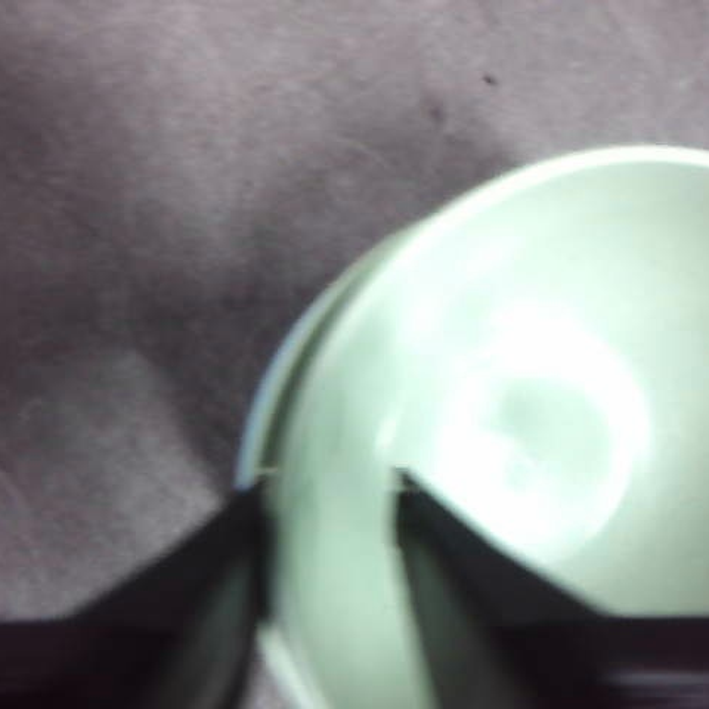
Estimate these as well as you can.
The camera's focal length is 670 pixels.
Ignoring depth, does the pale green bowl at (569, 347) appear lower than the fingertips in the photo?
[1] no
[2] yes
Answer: 1
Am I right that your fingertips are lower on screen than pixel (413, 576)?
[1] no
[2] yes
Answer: 1
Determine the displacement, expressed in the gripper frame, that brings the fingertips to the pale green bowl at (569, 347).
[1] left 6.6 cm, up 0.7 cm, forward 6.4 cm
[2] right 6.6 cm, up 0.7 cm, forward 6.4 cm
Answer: 2
